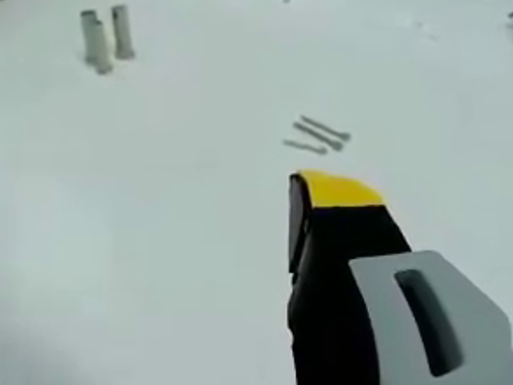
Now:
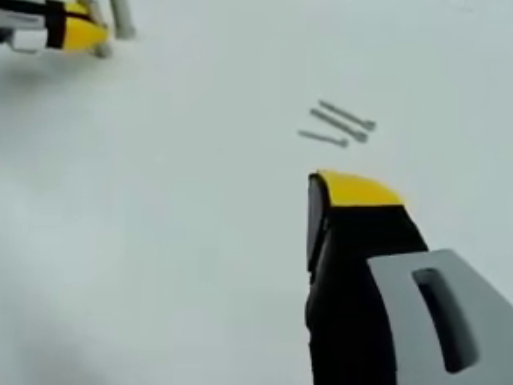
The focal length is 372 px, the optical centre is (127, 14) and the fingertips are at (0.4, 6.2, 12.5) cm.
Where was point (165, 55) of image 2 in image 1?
[158, 74]
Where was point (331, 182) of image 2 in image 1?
[312, 183]
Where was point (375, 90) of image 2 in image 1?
[352, 107]
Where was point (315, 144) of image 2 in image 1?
[297, 152]
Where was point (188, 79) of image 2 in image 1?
[182, 96]
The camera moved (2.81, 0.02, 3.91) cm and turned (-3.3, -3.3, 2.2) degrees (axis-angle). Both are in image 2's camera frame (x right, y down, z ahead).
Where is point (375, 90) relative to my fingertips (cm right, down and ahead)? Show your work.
Same point in image 1: (352, 107)
Lens distortion: too large to triangulate
Depth ≈ 25.7 cm
Right of the camera ≈ 20.8 cm
Down from the camera ≈ 6.4 cm
Offset = (right, down, depth) − fingertips = (20.8, 6.4, 25.7) − (0.4, 6.2, 12.5) = (20.4, 0.2, 13.2) cm
Between the fingers? no
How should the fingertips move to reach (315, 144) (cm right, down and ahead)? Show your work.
Same point in image 1: (297, 152)
Lens distortion: large, but it mostly cancels out here
Without the rotation = (297, 152) rotated by (3.3, 3.3, -2.2) degrees = (325, 125)
Parallax in y = 125 − 144 = -19 px
Pixels from centre = 125 − 14 = 111 px
Depth = (focal length × move down − pixels from centre × move ahead) ÷ parallax = (372 × 0.02 − 111 × 3.91) ÷ (-19) = (7.44 − 434.01) ÷ (-19) = -426.57 ÷ (-19) = 22.5 cm
Right of the camera ≈ 13.2 cm
Down from the camera ≈ 9.2 cm
Offset = (right, down, depth) − fingertips = (13.2, 9.2, 22.5) − (0.4, 6.2, 12.5) = (12.8, 3.0, 10.0) cm
Between the fingers? no
